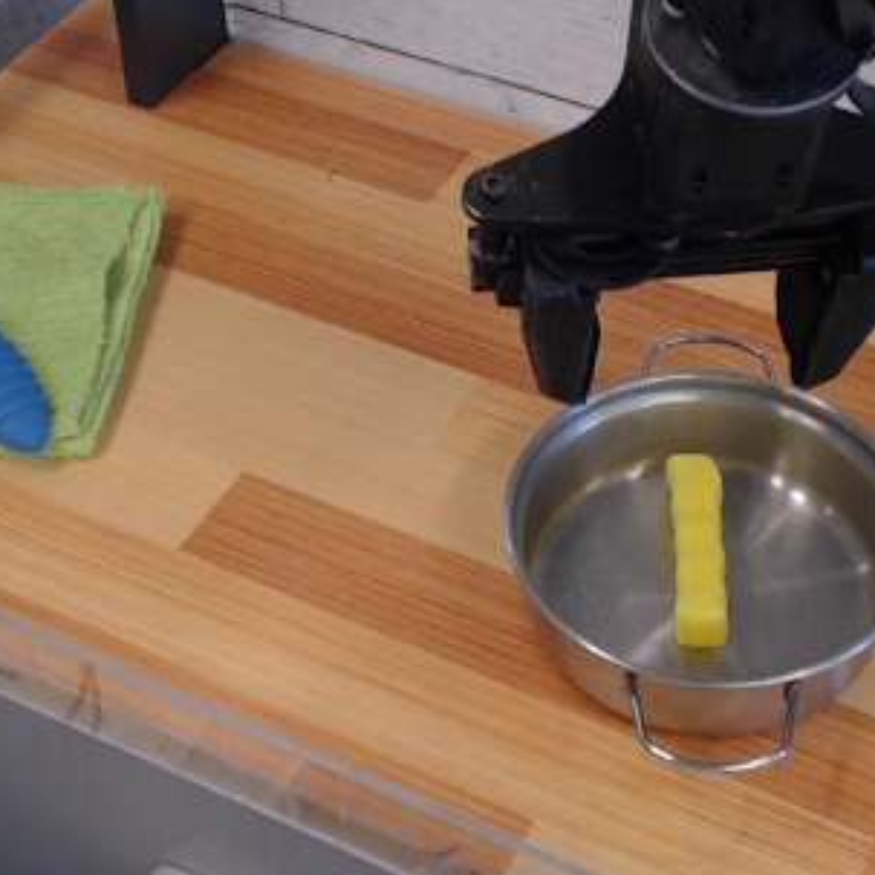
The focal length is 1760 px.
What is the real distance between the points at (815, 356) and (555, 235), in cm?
7.1
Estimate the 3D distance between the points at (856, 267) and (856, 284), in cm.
0.4
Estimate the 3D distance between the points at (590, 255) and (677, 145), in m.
0.043
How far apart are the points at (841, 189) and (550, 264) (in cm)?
5.9
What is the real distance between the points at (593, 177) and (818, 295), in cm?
6.4
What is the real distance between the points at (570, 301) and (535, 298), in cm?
0.7
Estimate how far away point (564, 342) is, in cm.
36.6
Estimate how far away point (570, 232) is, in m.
0.351
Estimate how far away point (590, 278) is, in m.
0.354
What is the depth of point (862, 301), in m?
0.367
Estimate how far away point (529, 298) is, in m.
0.353
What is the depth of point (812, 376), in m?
0.395
